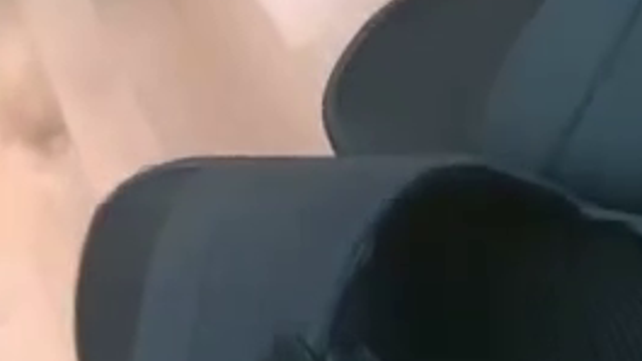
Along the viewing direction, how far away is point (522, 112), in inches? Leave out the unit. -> 7
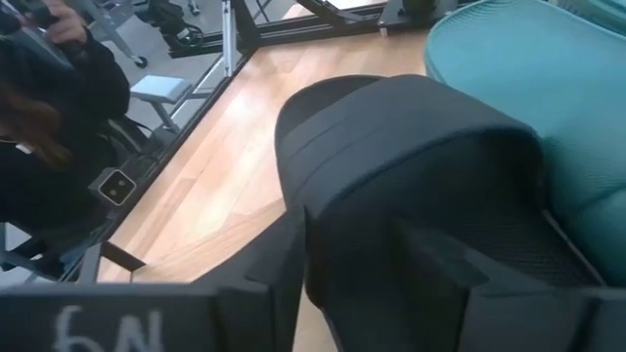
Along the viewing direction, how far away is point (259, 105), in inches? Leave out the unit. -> 22
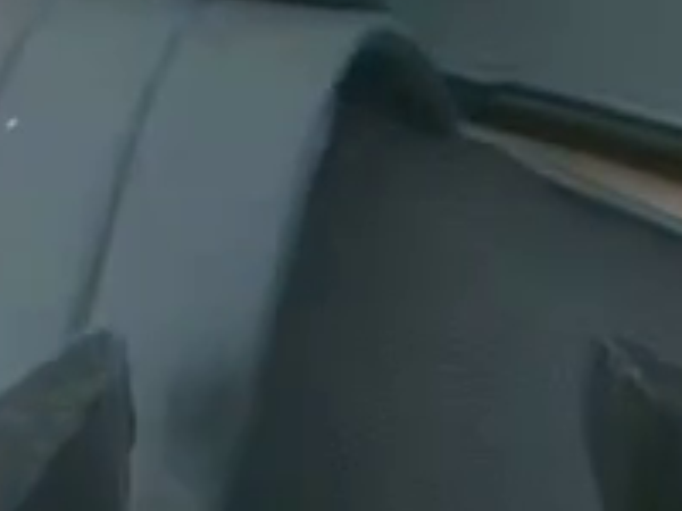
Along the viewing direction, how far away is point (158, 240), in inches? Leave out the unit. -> 5
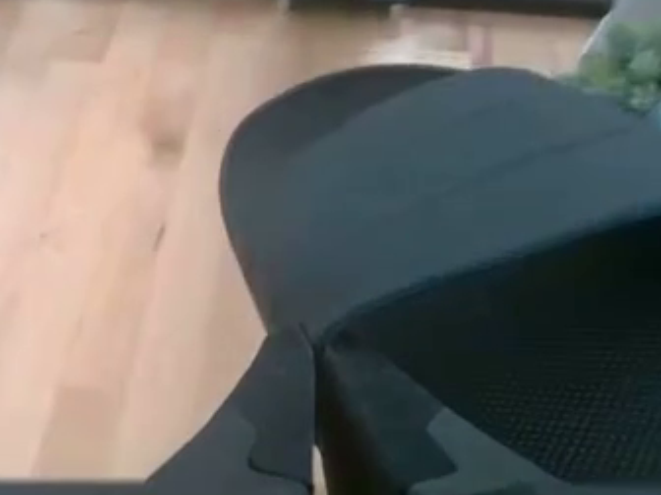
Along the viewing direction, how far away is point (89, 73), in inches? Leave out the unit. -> 22
